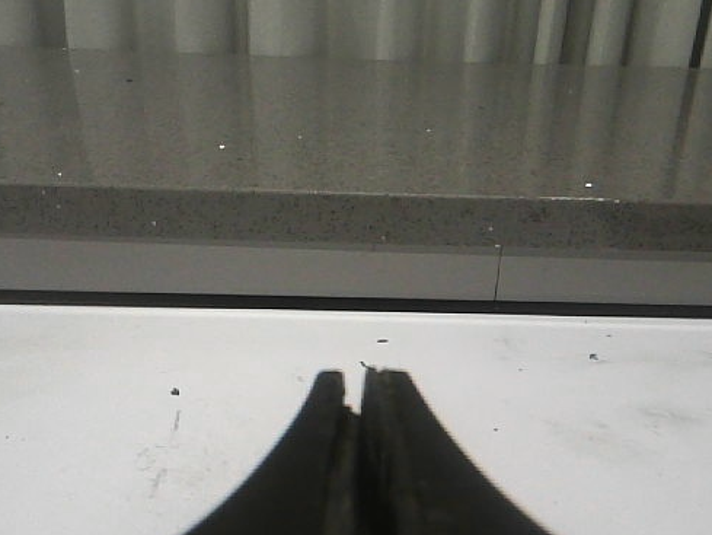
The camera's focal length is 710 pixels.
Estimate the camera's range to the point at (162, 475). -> About 37.9 centimetres.
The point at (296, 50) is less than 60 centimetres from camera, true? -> No.
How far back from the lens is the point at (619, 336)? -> About 52.2 centimetres.
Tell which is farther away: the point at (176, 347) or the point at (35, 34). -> The point at (35, 34).
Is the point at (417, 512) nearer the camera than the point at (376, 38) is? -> Yes.
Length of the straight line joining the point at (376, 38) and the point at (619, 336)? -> About 70.9 centimetres.
